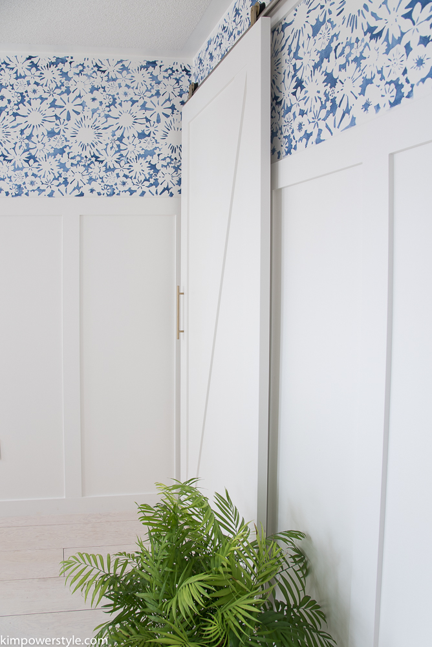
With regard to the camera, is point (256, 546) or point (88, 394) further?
point (88, 394)

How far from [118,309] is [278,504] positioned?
146cm

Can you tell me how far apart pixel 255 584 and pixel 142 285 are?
5.88 feet

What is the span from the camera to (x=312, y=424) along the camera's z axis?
51.8 inches

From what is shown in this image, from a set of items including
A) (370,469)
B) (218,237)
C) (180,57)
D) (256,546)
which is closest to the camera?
(370,469)

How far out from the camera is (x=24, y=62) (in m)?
2.41

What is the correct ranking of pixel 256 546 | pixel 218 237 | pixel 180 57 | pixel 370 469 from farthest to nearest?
pixel 180 57 → pixel 218 237 → pixel 256 546 → pixel 370 469

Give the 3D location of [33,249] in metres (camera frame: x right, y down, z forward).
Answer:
(-1.01, -0.41, 2.49)

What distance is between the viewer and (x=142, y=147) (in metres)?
2.50

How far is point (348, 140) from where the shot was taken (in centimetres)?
111

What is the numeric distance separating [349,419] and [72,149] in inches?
83.0

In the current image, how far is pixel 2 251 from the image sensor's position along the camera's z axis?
8.12 feet

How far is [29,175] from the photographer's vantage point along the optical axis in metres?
2.45

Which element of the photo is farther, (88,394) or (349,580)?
(88,394)

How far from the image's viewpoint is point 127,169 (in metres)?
2.50

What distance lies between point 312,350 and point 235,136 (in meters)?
0.89

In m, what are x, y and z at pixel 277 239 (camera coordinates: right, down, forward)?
(0.20, -0.28, 1.51)

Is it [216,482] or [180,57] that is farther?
[180,57]

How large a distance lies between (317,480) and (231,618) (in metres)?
0.44

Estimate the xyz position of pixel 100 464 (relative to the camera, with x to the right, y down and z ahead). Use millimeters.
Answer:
(-667, 813, 2598)

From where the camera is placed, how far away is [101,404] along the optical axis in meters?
2.58

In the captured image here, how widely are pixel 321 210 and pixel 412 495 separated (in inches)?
29.5

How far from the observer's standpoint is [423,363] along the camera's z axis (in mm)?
910
